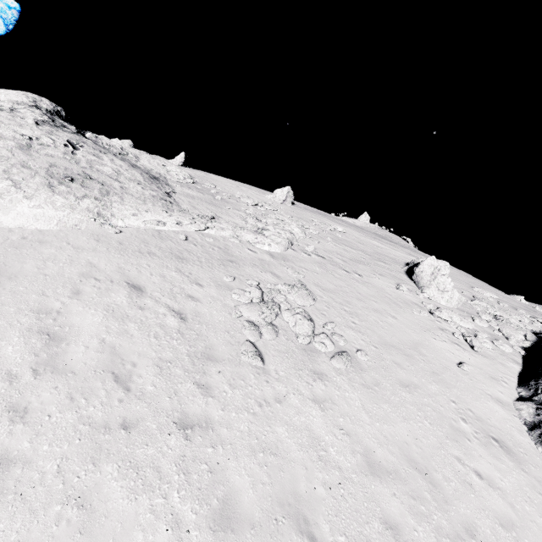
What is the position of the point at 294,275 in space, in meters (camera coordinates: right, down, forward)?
(1.38, 0.28, 16.00)

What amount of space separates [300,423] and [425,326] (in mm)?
11068

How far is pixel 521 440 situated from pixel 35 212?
21940 millimetres

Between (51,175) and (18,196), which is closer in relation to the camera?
(18,196)

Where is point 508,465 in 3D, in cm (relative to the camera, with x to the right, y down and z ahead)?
(802, 656, 915)

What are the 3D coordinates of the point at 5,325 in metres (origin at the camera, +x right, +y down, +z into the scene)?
(-7.60, 1.56, 7.75)

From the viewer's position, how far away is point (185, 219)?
57.4 ft

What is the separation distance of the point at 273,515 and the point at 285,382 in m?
3.58

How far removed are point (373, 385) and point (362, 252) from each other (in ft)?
54.2

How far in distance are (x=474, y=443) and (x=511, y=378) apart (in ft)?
20.9

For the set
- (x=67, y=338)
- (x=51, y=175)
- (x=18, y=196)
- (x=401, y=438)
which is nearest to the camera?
(x=67, y=338)

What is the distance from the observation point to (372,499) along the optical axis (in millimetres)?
6965

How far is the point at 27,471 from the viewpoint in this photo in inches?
212

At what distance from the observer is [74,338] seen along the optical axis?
8094 mm

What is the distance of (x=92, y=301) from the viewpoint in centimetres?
954

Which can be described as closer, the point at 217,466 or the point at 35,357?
the point at 217,466

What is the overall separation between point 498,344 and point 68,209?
24.5m

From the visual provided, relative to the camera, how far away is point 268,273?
50.8 feet

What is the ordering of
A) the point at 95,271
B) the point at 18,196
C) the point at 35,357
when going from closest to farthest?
1. the point at 35,357
2. the point at 95,271
3. the point at 18,196

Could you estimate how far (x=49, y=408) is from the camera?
21.0 ft

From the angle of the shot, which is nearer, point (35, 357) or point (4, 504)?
point (4, 504)

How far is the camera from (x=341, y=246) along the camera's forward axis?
81.1 feet

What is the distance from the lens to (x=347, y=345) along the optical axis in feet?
38.9
